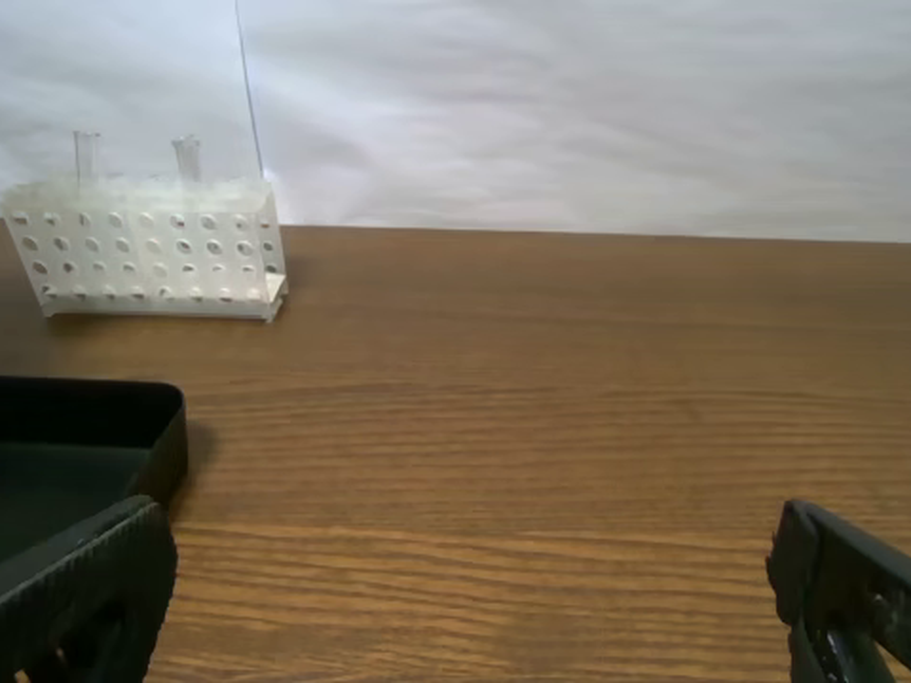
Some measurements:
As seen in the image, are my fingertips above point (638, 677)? yes
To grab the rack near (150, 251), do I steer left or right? left
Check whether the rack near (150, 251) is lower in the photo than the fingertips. no
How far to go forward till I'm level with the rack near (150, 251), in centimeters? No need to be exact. about 32 centimeters
